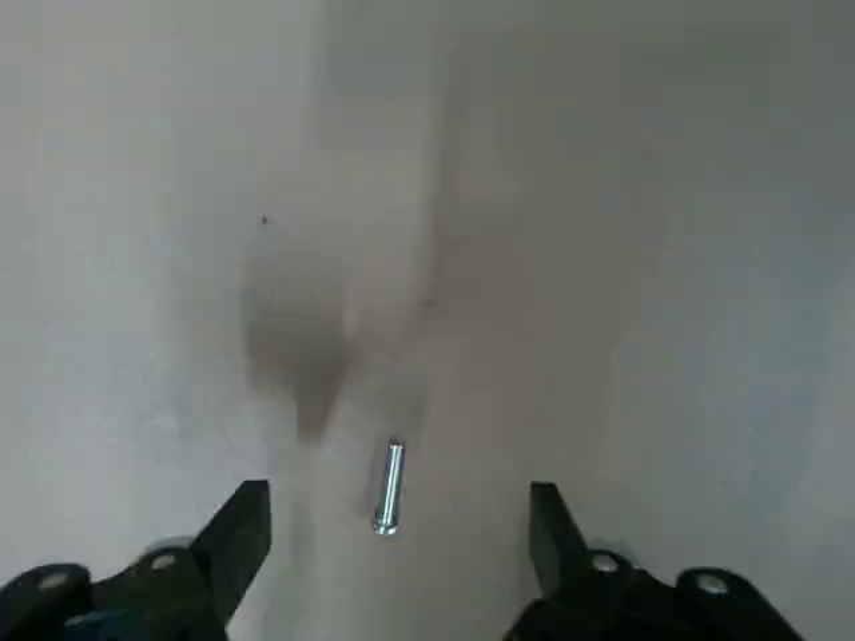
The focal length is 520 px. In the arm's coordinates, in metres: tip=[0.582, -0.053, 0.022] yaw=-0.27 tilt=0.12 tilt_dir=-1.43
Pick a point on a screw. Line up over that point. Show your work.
Screw: at (386, 488)
Going straight down, the gripper lands at: (403, 455)
Offset right in the image ≈ -0.007 m
Offset up in the image ≈ -0.013 m
Image right, in the arm's axes = (cos(yaw), sin(yaw)) = (cos(-0.27), sin(-0.27)) = (0.964, -0.267)
Image up, in the arm's axes = (-sin(yaw), cos(yaw)) = (0.267, 0.964)
Move = offset right · image right + offset up · image up = -0.007 · (0.964, -0.267) + (-0.013) · (0.267, 0.964) = (-0.010, -0.011) m
Goal = tip + move = (0.582, -0.053) + (-0.010, -0.011) = (0.572, -0.064) m
Length of the move = √((-0.010)² + (-0.011)²) = 0.015 m
Lined up to begin with (within 0.02 m)? 0.015 < 0.02, so yes
